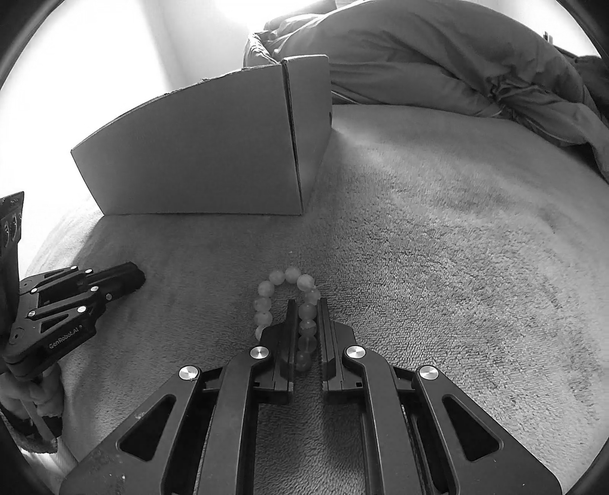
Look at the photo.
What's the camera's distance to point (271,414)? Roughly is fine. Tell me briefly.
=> 83 mm from the camera.
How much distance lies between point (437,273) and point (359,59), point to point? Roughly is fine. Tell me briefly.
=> That's roughly 428 mm.
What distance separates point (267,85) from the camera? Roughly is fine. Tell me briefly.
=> I'd say 103 mm.
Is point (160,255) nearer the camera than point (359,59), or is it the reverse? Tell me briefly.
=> Point (160,255), I think.
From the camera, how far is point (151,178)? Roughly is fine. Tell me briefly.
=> Around 167 mm.
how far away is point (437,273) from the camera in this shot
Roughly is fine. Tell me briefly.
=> About 122 mm.
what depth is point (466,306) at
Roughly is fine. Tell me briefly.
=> That's 103 mm.
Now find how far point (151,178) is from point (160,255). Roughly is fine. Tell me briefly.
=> Around 71 mm.
